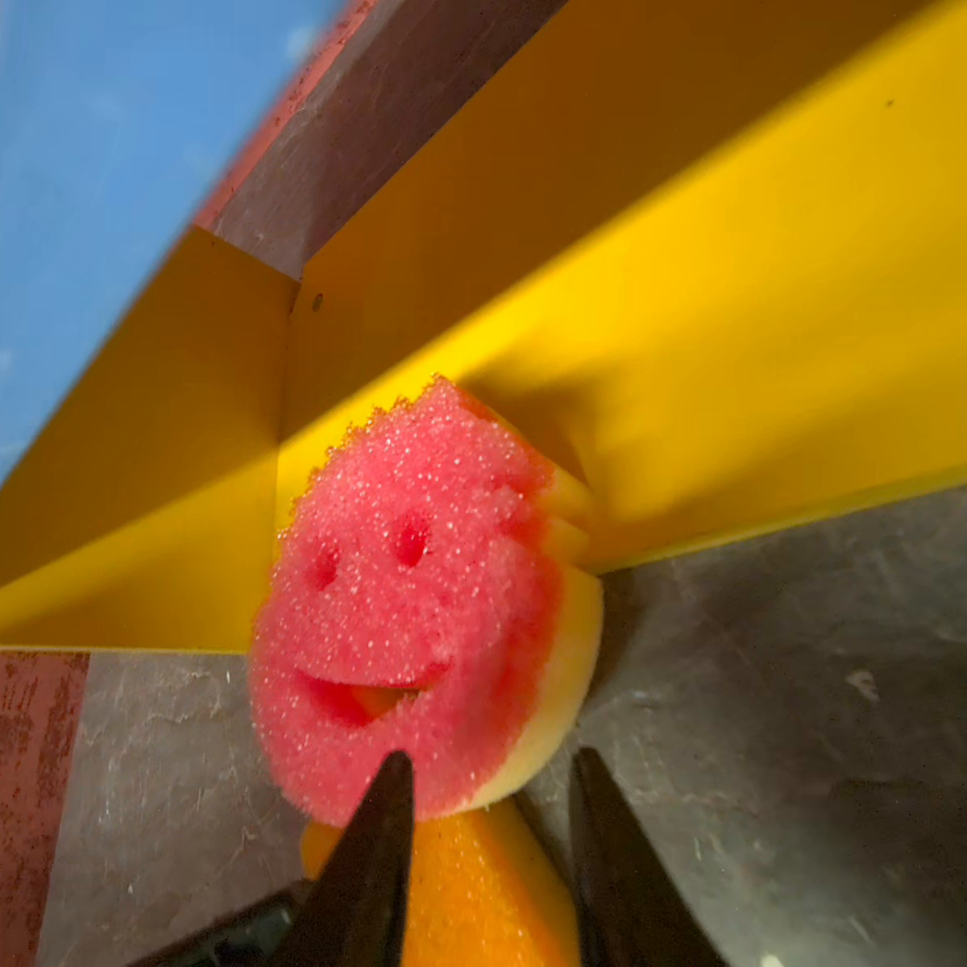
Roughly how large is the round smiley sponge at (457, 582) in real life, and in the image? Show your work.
True size: about 10.7 cm
Opposite edges: (291, 800), (550, 462)
Apparent size = sqrt((550 - 291)^2 + (800 - 462)^2) = 426 px
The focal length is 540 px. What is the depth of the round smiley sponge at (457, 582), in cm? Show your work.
Depth = focal length * true size / apparent size = 540 * 10.7 / 426 = 13.6 cm
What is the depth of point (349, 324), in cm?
26.3
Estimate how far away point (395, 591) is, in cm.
13.7
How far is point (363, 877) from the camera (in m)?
0.066
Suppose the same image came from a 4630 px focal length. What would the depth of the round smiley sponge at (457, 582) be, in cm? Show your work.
Depth = focal length * true size / apparent size = 4630 * 10.7 / 426 = 116.3 cm
